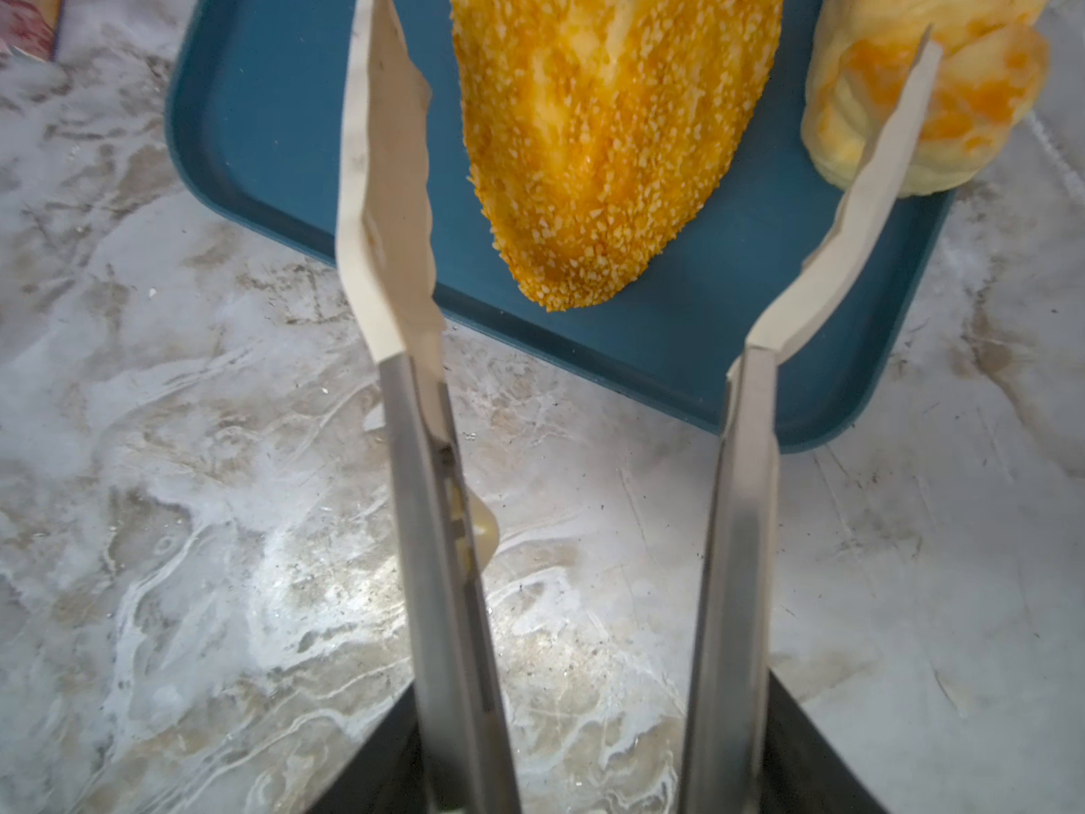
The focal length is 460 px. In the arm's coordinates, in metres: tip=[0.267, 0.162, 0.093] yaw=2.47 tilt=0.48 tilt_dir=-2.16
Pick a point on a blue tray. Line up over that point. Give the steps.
Blue tray: pixel (292, 142)
Spot straight below the gripper: (599, 546)
Gap right in the image ≈ -0.115 m
Gap up in the image ≈ 0.143 m
Image right, in the arm's axes = (cos(yaw), sin(yaw)) = (cos(2.47), sin(2.47)) = (-0.783, 0.622)
Image up, in the arm's axes = (-sin(yaw), cos(yaw)) = (-0.622, -0.783)
Move = gap right × image right + gap up × image up = -0.115 × (-0.783, 0.622) + 0.143 × (-0.622, -0.783) = (0.001, -0.183) m
Target = tip + move = (0.267, 0.162) + (0.001, -0.183) = (0.268, -0.021) m
Distance to move = √(0.001² + (-0.183)²) = 0.183 m
Lined up already (within 0.02 m)? 0.183 ≥ 0.02, so no
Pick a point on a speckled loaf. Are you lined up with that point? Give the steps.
Speckled loaf: pixel (616, 142)
Spot straight below the gripper: (599, 546)
Gap right in the image ≈ 0.006 m
Gap up in the image ≈ 0.115 m
Image right, in the arm's axes = (cos(yaw), sin(yaw)) = (cos(2.47), sin(2.47)) = (-0.783, 0.622)
Image up, in the arm's axes = (-sin(yaw), cos(yaw)) = (-0.622, -0.783)
Move = gap right × image right + gap up × image up = 0.006 × (-0.783, 0.622) + 0.115 × (-0.622, -0.783) = (-0.076, -0.086) m
Target = tip + move = (0.267, 0.162) + (-0.076, -0.086) = (0.191, 0.076) m
Distance to move = √((-0.076)² + (-0.086)²) = 0.115 m
Lined up (within 0.02 m)? 0.115 ≥ 0.02, so no
